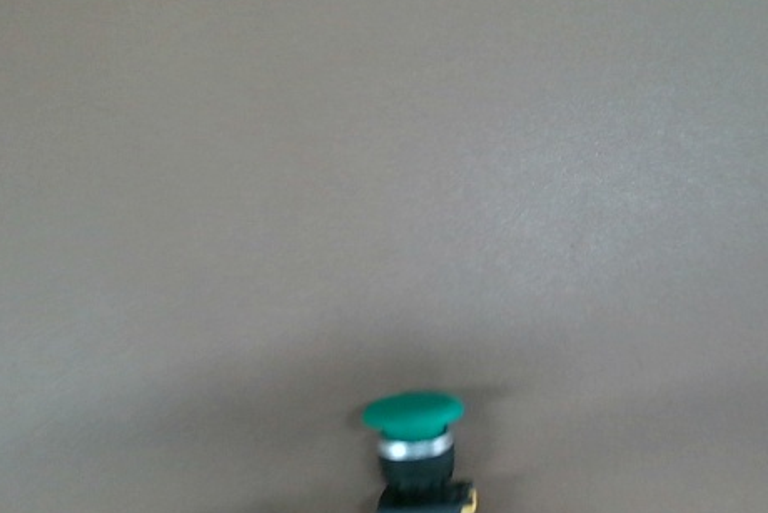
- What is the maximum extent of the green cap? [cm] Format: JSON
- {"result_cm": 3.7}
